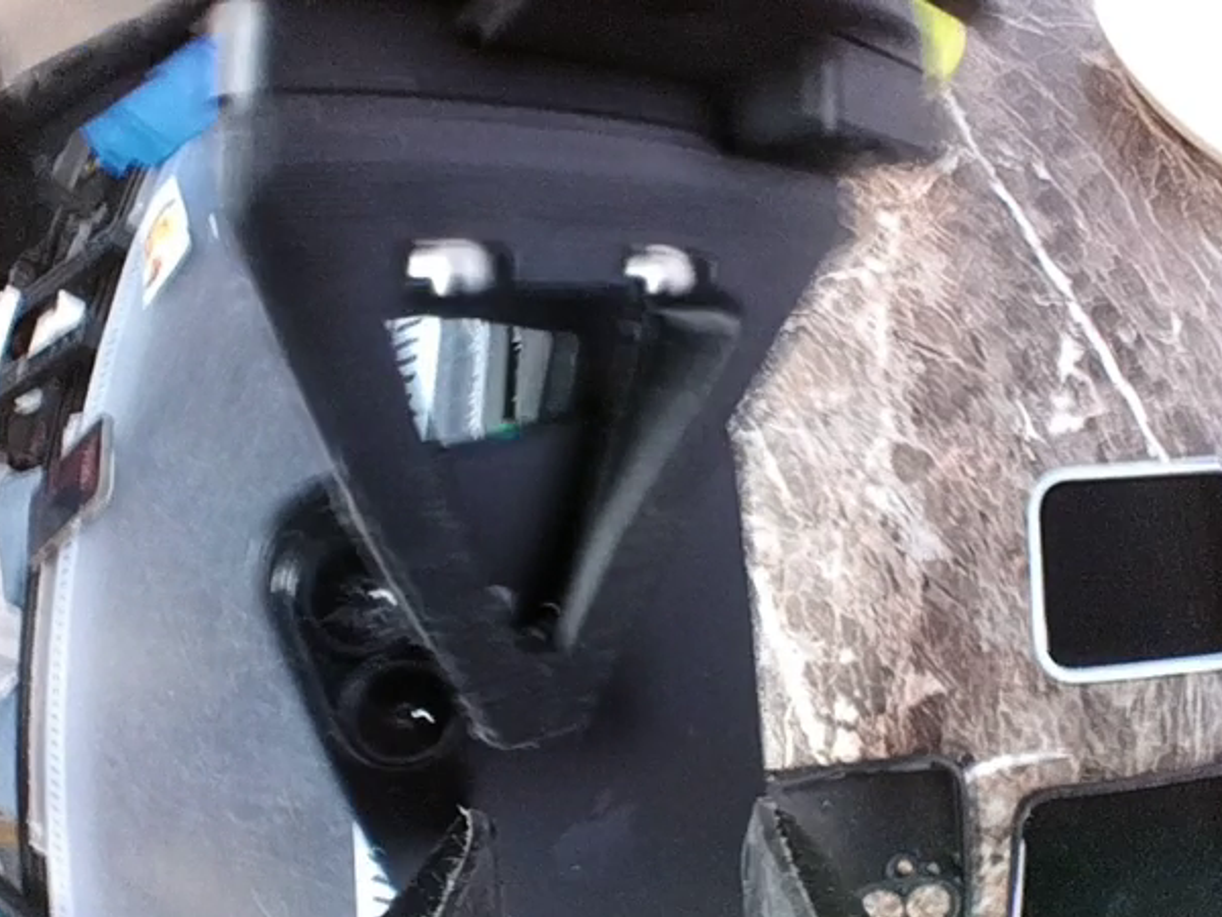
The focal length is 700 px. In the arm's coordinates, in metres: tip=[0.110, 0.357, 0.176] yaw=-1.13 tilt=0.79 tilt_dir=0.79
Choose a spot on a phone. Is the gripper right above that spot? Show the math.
Phone: pixel (1159, 561)
Where the gripper would land: (774, 750)
Offset right in the image ≈ 0.150 m
Offset up in the image ≈ 0.054 m
Image right, in the arm's axes = (cos(yaw), sin(yaw)) = (cos(-1.13), sin(-1.13)) = (0.427, -0.904)
Image up, in the arm's axes = (-sin(yaw), cos(yaw)) = (0.904, 0.427)
Move = offset right × image right + offset up × image up = 0.150 × (0.427, -0.904) + 0.054 × (0.904, 0.427) = (0.113, -0.113) m
New position = tip + move = (0.110, 0.357) + (0.113, -0.113) = (0.223, 0.244) m
Distance to move = √(0.113² + (-0.113)²) = 0.160 m
Lined up (within 0.02 m)? 0.160 ≥ 0.02, so no
